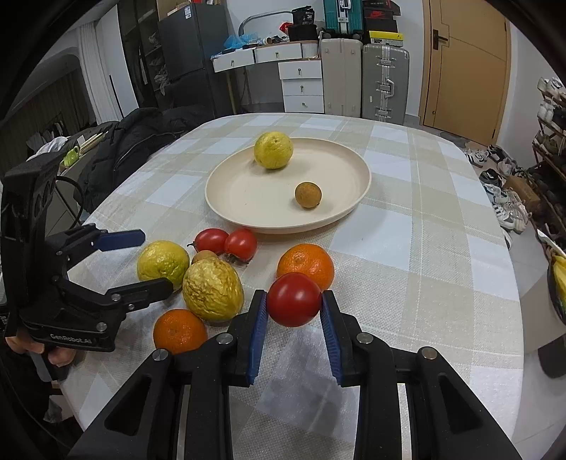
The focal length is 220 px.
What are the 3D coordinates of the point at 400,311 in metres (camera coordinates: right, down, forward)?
(0.089, 0.055, 0.157)

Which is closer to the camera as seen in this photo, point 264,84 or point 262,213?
point 262,213

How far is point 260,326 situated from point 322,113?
2.013 metres

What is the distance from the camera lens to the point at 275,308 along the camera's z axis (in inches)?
4.39

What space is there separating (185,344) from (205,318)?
2.6 cm

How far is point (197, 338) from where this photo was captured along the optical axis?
0.427 ft

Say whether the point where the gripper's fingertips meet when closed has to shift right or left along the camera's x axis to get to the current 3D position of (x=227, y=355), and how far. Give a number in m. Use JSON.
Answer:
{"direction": "left", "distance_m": 0.026}

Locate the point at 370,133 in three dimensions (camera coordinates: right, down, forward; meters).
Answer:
(0.173, -0.251, 0.421)

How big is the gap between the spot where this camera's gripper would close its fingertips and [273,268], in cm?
7.2

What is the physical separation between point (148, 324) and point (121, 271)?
0.098 meters

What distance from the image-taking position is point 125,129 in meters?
0.565

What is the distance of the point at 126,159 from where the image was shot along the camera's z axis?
22.64 inches

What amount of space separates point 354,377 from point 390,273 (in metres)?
0.139

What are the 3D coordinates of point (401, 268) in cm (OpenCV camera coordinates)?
(10.1, 2.2, 18.4)

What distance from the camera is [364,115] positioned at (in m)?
1.561

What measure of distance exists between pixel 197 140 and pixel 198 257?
444 mm

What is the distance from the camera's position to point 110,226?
0.272m

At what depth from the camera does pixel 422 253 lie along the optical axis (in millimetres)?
192

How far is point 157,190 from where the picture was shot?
319 millimetres

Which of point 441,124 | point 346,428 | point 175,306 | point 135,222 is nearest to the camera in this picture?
point 346,428

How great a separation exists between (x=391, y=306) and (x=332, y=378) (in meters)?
0.075

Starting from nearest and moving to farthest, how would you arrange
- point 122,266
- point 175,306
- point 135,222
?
point 175,306 < point 122,266 < point 135,222

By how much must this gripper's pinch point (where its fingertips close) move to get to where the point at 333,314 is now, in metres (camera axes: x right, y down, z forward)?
(0.017, -0.005, -0.036)

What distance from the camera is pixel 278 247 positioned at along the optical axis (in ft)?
0.697

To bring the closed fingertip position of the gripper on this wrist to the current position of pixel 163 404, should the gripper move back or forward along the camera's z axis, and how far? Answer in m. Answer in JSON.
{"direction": "back", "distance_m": 0.085}

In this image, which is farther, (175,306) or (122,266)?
(122,266)
